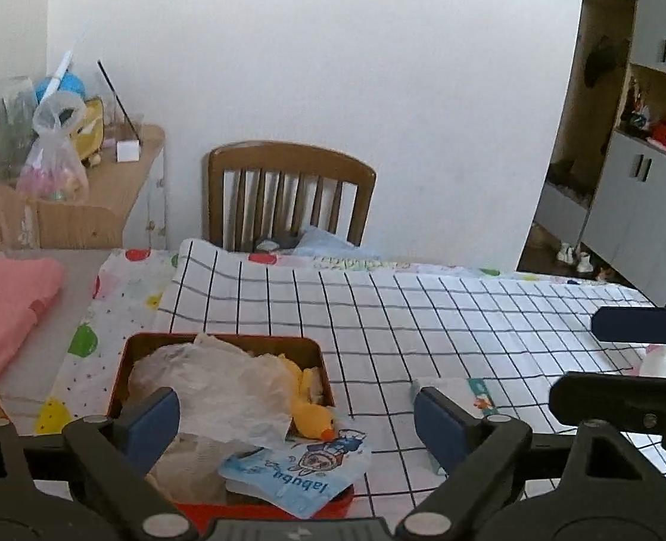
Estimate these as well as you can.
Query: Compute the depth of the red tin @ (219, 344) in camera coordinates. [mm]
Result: 392 mm
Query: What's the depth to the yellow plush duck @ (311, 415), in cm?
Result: 33.4 cm
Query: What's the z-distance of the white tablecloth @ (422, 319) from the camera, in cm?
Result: 60.1 cm
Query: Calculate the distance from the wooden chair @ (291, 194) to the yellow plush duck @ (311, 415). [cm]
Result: 100.8 cm
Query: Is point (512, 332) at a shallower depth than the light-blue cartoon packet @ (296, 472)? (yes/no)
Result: no
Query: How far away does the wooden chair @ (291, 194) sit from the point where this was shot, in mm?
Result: 1279 mm
